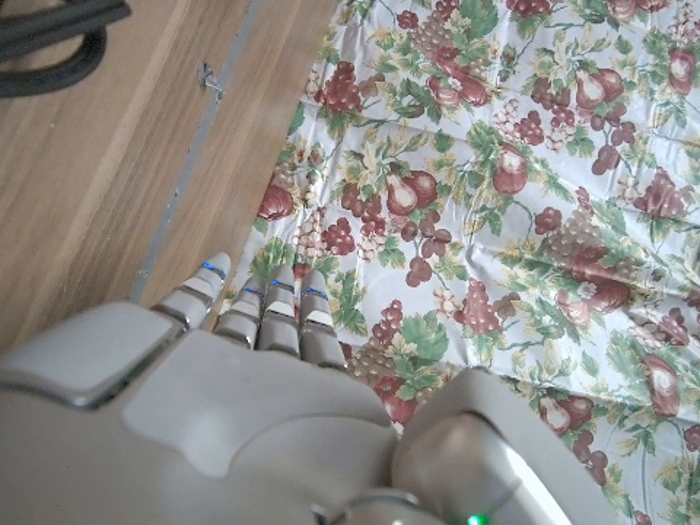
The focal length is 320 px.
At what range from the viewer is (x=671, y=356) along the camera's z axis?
1.847ft

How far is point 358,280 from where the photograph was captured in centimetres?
50.3

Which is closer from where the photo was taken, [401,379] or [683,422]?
[401,379]

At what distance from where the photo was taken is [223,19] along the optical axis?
230 millimetres

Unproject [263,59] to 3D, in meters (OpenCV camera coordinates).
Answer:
(-0.088, -0.188, 0.324)

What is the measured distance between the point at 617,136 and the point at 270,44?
0.623m

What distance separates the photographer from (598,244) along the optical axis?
0.555m

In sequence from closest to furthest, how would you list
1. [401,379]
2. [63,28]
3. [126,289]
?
[63,28] < [126,289] < [401,379]

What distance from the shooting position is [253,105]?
33.9cm

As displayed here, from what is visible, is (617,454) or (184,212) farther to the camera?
(617,454)

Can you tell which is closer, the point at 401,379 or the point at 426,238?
the point at 401,379

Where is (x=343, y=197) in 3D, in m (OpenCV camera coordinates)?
(-0.013, -0.099, 0.540)

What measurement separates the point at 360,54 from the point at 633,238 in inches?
21.44

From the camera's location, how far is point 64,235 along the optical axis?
149 millimetres

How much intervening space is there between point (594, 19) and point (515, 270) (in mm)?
459

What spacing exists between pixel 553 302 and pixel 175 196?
1.897 ft

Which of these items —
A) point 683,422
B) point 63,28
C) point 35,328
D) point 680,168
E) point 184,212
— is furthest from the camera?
point 680,168

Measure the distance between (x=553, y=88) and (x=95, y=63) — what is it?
28.21 inches

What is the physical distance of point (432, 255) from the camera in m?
0.551

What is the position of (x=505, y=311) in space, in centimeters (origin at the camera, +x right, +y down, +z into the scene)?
(24.9, 7.4, 53.9)

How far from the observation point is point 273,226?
499 millimetres

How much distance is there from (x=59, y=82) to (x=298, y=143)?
1.499ft

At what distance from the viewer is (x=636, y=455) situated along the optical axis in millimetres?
527
